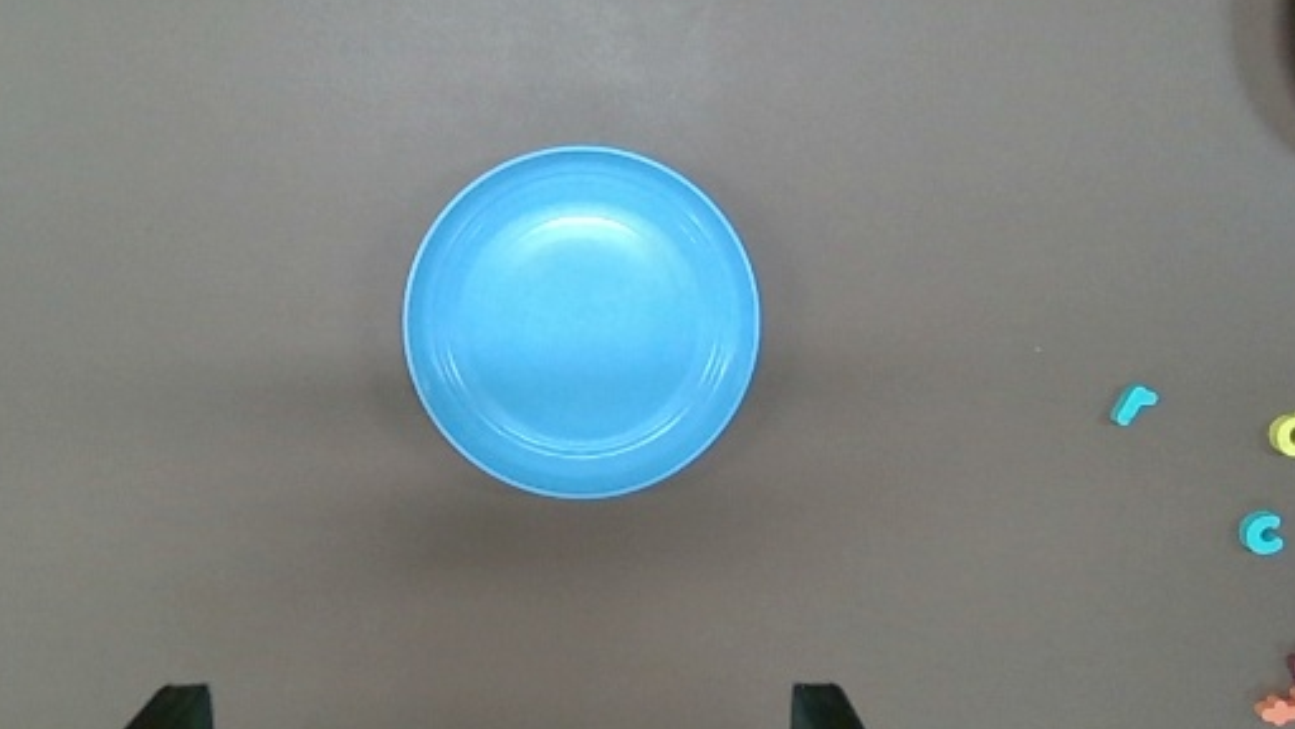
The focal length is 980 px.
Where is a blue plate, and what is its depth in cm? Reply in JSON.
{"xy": [585, 305], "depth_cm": 56.2}
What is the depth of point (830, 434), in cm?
57.9
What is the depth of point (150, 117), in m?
0.547
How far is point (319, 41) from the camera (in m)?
0.541
